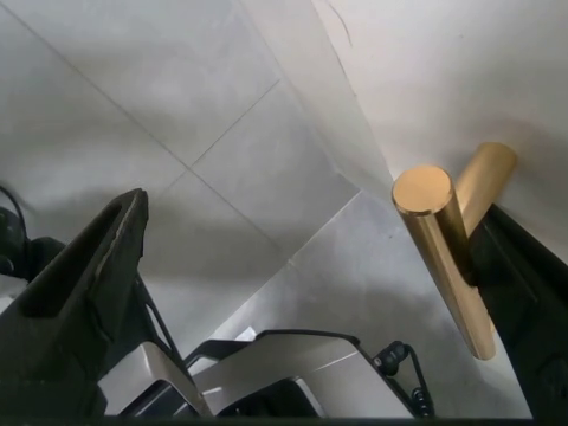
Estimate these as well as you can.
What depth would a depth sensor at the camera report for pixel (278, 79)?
0.52 metres

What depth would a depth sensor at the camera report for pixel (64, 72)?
0.40 metres

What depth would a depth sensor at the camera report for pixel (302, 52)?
0.39 metres

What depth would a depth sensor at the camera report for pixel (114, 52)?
0.40 metres

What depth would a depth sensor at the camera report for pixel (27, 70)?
0.39 metres

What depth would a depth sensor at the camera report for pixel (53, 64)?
0.39 metres

